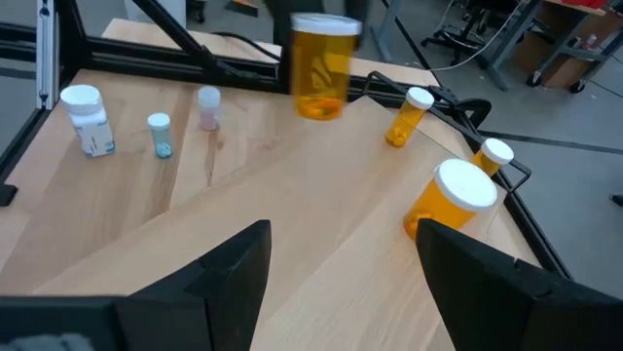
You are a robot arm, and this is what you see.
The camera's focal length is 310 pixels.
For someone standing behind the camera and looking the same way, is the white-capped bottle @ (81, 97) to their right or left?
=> left
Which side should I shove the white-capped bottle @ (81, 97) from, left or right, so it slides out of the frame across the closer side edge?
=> right
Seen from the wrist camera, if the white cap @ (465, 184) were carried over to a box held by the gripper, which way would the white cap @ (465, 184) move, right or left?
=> left
